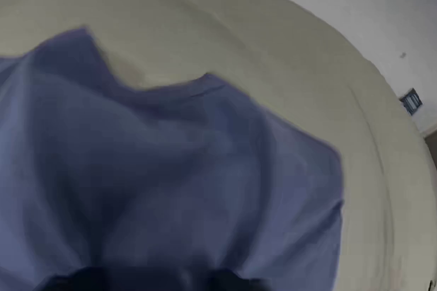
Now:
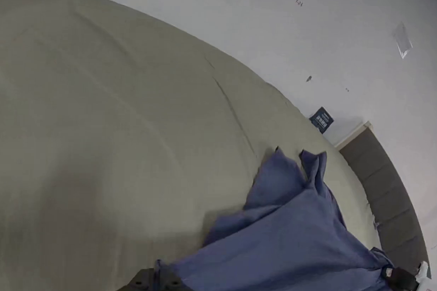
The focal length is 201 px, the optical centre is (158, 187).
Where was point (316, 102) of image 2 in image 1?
[408, 82]
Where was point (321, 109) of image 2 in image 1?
[412, 90]
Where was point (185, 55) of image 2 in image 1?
[298, 41]
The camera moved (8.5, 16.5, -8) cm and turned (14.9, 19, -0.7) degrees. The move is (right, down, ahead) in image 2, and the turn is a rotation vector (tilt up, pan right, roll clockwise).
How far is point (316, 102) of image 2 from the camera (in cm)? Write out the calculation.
Same point in image 1: (408, 82)
Lens distortion: too large to triangulate
Depth by eye ≈ 89.9 cm
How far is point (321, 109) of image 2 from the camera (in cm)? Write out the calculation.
Same point in image 1: (412, 90)
Lens distortion: too large to triangulate
Depth by eye ≈ 92.2 cm
